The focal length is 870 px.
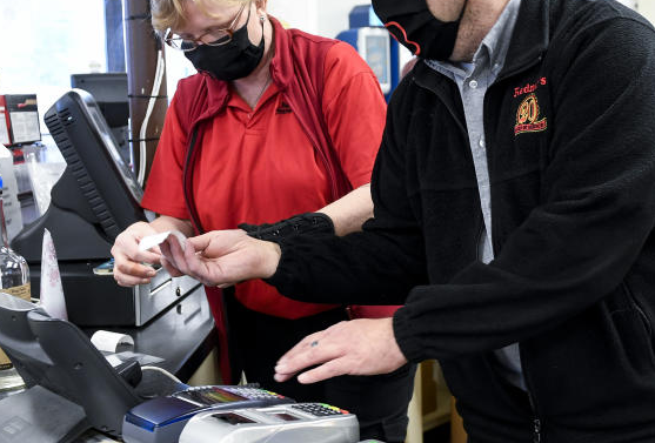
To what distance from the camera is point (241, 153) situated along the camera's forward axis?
2.02m

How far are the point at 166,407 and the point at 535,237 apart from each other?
560 millimetres

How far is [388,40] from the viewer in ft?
31.1

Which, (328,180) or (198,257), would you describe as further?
(328,180)

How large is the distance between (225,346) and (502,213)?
94 centimetres

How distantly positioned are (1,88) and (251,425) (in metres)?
5.95

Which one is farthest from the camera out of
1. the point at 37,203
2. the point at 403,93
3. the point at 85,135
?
the point at 37,203

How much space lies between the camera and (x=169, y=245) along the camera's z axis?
5.31 feet

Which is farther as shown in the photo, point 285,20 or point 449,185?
point 285,20

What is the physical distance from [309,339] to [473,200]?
16.0 inches

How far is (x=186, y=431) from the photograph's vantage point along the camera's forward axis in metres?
1.12

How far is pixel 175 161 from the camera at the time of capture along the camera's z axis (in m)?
2.13

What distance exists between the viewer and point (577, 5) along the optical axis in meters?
1.36

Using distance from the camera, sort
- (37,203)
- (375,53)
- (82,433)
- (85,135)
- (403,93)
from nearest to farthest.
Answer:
1. (82,433)
2. (403,93)
3. (85,135)
4. (37,203)
5. (375,53)

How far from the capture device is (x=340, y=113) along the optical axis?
196cm

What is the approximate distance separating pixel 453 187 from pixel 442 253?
11 centimetres

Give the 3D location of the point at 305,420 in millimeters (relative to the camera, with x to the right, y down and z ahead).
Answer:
(-28, 262, 1165)

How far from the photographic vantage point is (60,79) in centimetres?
688

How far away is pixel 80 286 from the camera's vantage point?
196cm

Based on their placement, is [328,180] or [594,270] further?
[328,180]

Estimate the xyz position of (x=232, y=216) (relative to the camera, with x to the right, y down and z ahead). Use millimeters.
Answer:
(-218, -12, 2038)

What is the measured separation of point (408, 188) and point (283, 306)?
1.76 ft

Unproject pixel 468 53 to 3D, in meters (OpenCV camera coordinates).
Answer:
(0.24, -0.28, 1.45)
